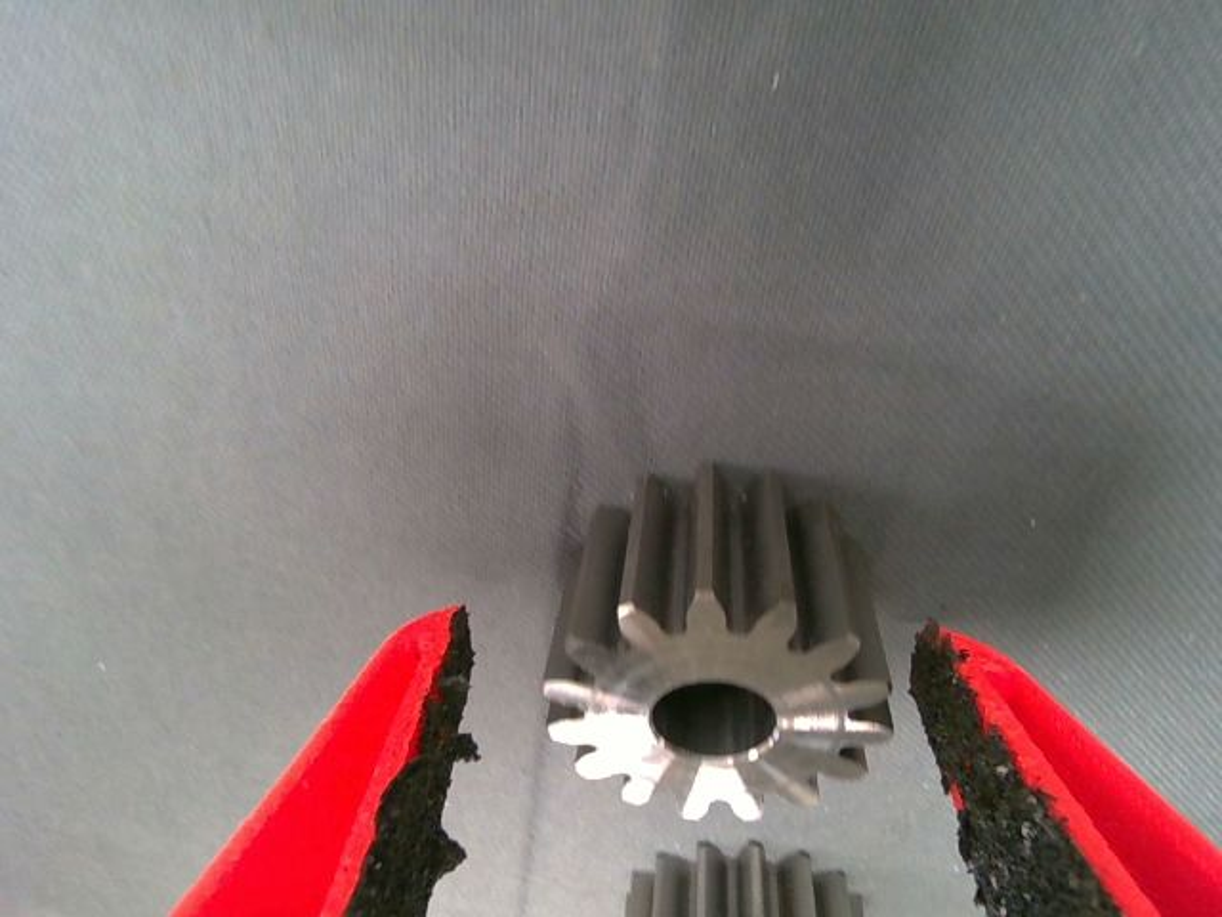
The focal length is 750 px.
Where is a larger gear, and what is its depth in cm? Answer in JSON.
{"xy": [718, 663], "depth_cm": 8.2}
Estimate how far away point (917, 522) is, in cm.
10.4
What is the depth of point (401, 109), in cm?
8.0
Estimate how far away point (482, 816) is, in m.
0.16
